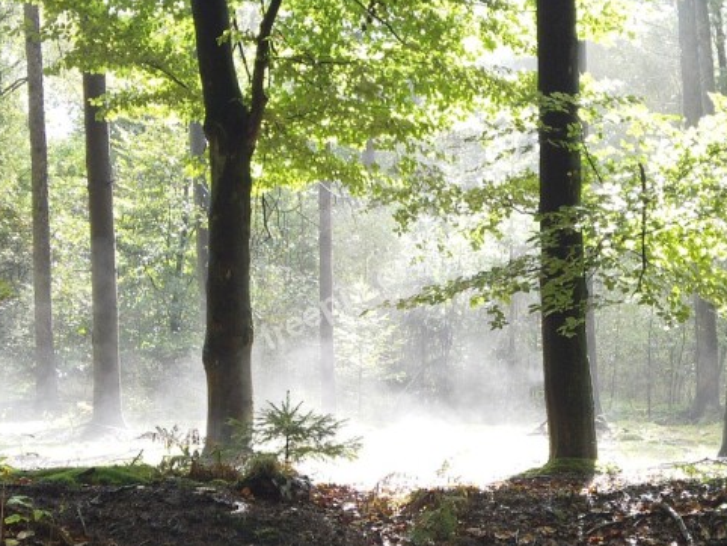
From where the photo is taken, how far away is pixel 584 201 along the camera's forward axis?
6.38 m

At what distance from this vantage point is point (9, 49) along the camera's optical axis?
2351cm

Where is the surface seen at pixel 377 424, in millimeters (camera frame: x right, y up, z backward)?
(426, -4472, -22829)

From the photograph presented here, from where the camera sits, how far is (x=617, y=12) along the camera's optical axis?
25.9ft

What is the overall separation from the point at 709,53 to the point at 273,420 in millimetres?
19266

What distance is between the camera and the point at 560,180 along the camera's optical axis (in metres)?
6.84

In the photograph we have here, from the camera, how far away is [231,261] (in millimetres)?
8016

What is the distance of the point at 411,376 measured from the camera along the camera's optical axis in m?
30.3

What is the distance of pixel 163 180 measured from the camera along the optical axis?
2365 centimetres

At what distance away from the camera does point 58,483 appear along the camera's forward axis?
477 centimetres

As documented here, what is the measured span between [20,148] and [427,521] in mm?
24821

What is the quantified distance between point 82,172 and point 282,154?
62.1 ft

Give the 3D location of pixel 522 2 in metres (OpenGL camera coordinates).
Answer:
(1.56, 2.63, -7.93)

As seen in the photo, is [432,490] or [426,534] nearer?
[426,534]

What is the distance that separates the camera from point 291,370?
28707mm

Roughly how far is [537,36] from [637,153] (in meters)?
1.39

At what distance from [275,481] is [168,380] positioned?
21463mm

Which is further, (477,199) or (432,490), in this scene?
(477,199)

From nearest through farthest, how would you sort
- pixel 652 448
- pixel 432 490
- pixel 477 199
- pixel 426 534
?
pixel 426 534, pixel 432 490, pixel 477 199, pixel 652 448

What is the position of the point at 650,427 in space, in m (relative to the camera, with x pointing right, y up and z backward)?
(6.88, -3.70, -18.40)

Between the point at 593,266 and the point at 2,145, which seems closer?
the point at 593,266

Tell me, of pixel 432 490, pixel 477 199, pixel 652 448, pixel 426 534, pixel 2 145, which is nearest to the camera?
pixel 426 534

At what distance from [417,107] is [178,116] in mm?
2913
